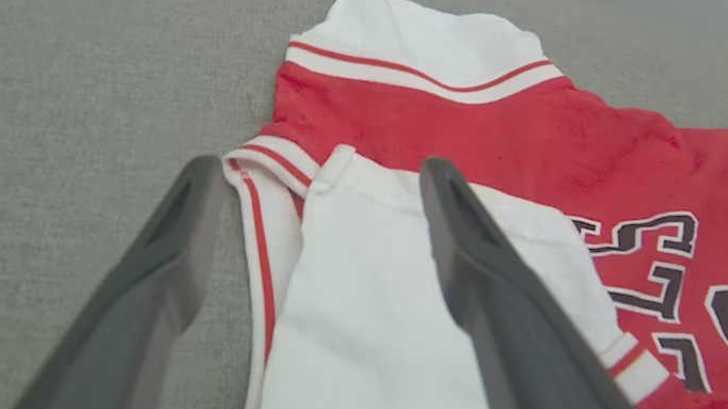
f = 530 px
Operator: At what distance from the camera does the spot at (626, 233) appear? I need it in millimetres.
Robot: 254 millimetres
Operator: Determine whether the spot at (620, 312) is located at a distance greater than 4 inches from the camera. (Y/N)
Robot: Y
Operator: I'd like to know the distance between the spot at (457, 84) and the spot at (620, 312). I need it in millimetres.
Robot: 132 millimetres
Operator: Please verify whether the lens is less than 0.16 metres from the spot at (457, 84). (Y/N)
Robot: N
